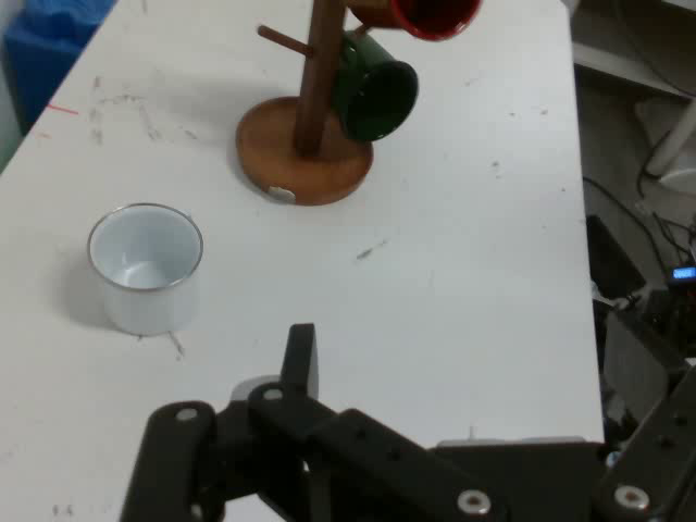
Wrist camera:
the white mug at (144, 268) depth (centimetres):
56.7
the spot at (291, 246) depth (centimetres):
63.6
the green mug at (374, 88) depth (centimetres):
63.6
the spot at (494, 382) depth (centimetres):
59.3
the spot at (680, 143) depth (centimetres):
152.8
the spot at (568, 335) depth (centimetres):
64.1
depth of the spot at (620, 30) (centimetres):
159.6
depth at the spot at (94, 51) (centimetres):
73.9
